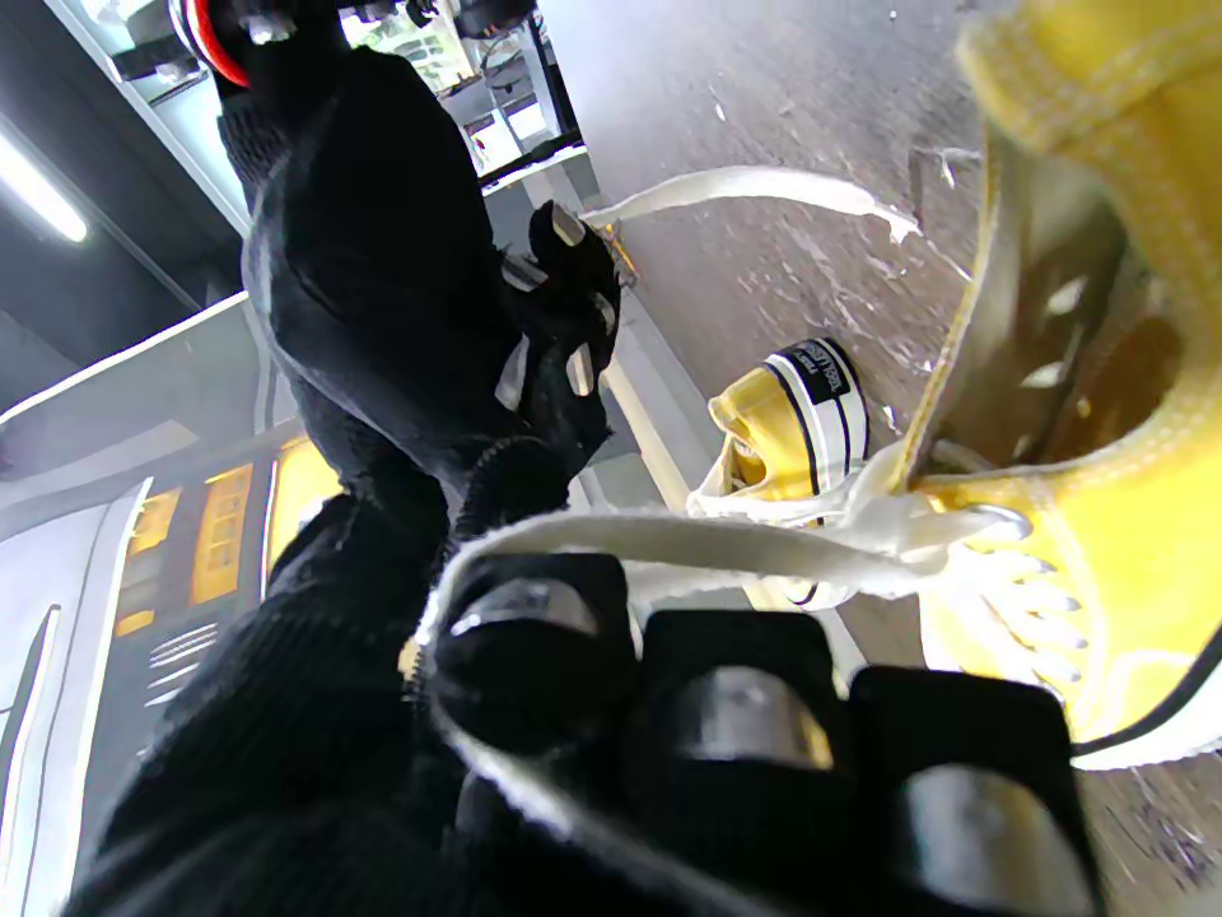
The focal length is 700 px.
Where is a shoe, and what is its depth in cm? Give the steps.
Pixel: (788, 415)
Edge pixels: (716, 422), (868, 439)
Size in pixels = √((868 - 716)² + (439 - 422)²) = 153 px
Actual size ≈ 7.3 cm
Distance from the camera = focal length × actual size / size in pixels = 700 × 7.3 / 153 = 33.4 cm
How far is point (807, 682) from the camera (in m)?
0.065
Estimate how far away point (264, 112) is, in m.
0.154
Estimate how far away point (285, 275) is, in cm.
15.3
